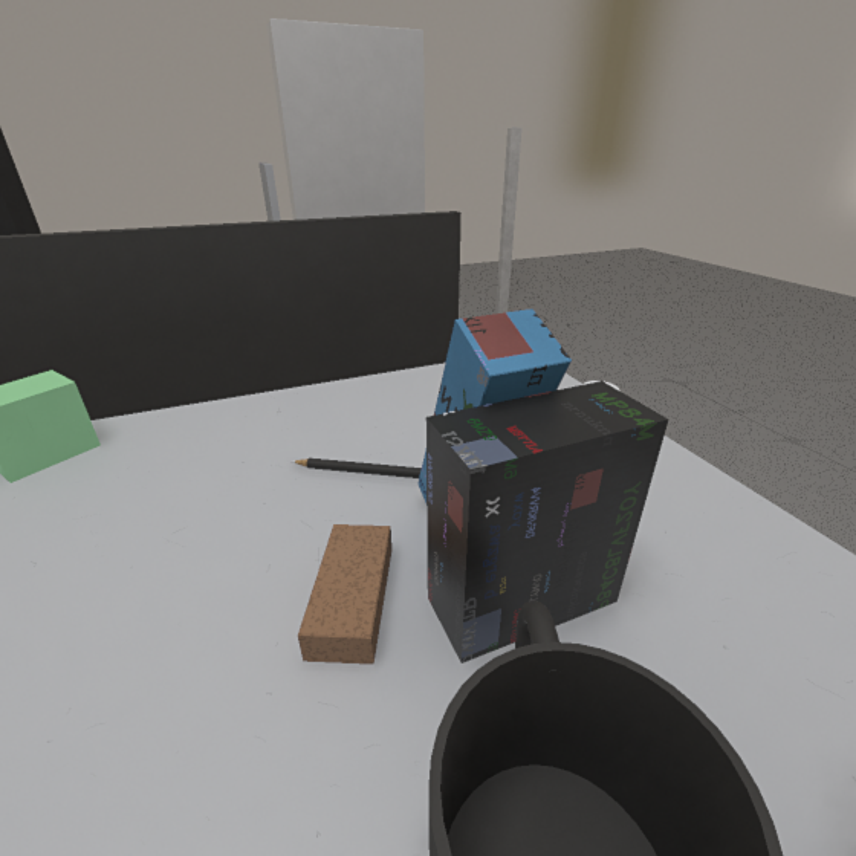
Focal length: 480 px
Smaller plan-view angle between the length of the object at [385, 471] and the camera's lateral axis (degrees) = 9
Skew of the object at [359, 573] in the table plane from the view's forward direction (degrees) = 3
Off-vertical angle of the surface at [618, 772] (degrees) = 0
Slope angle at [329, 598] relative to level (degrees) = 0
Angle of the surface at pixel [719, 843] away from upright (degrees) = 0
